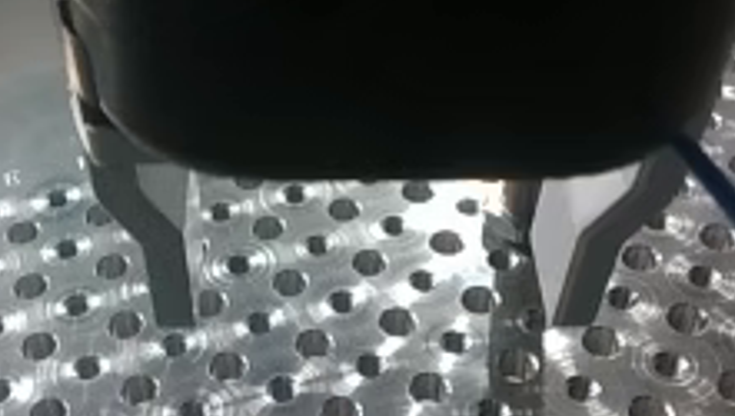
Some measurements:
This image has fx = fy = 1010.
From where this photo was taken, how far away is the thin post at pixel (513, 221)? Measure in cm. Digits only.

24.9

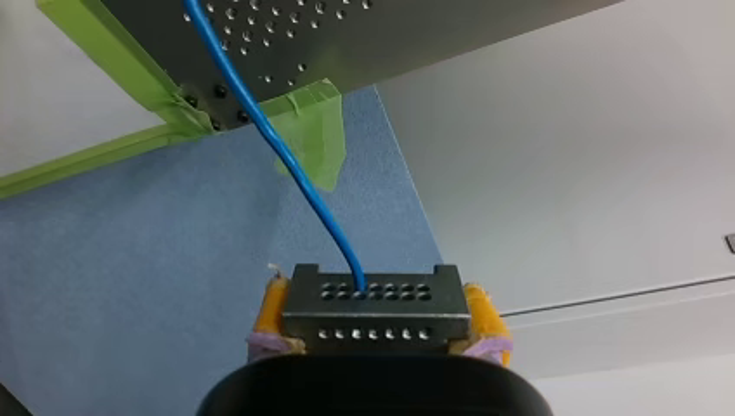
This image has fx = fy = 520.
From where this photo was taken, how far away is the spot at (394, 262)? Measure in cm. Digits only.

68.9

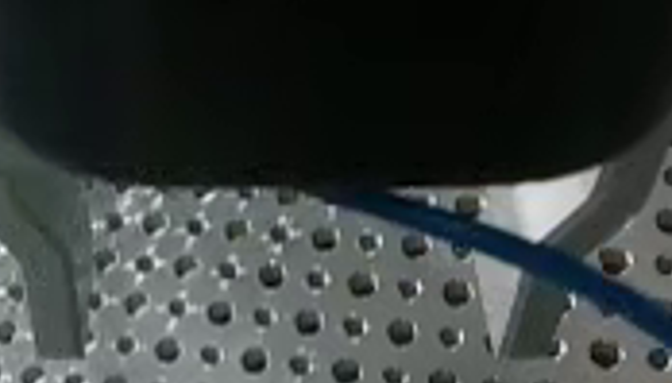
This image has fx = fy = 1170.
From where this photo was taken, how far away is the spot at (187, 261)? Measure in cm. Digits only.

37.4

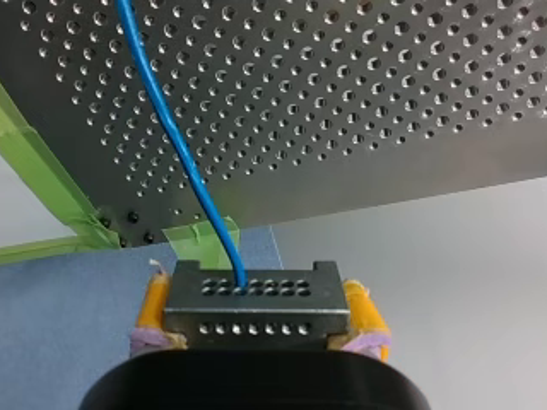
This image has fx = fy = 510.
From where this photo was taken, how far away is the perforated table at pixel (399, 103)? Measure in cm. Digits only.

37.1

